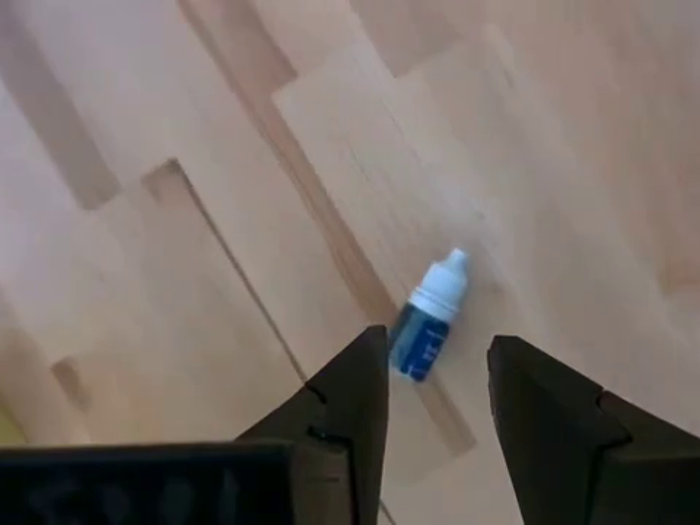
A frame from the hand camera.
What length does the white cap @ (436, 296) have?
~2.5 centimetres
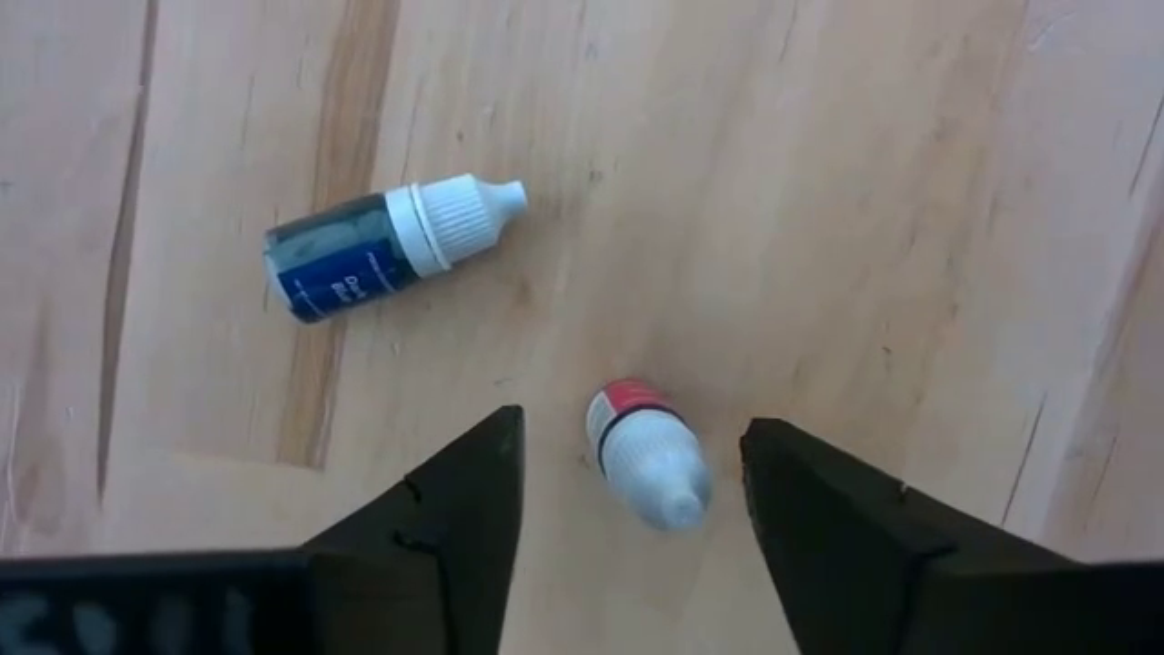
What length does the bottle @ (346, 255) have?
~4.8 centimetres
